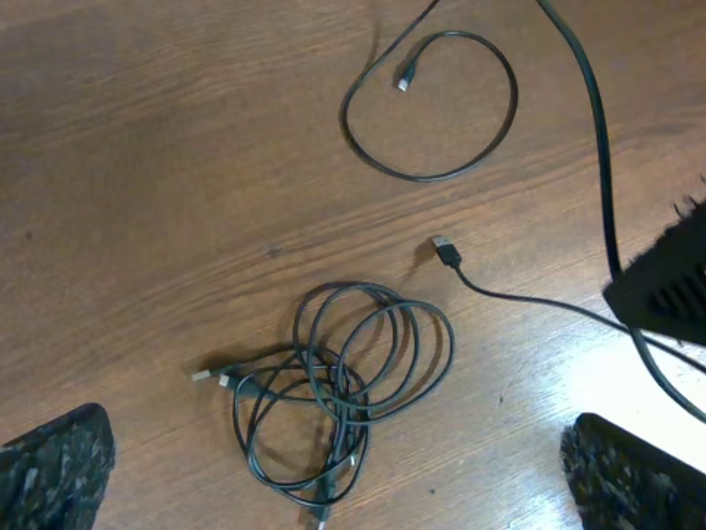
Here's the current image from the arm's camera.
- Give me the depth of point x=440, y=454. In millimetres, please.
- I'd estimate 365 millimetres.
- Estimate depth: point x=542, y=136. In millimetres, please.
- I'd estimate 417 millimetres.
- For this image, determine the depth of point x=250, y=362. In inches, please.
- Roughly 14.0 inches from the viewpoint.
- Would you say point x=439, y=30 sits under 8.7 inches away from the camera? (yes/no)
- No.
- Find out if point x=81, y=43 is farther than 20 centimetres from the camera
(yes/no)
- Yes.
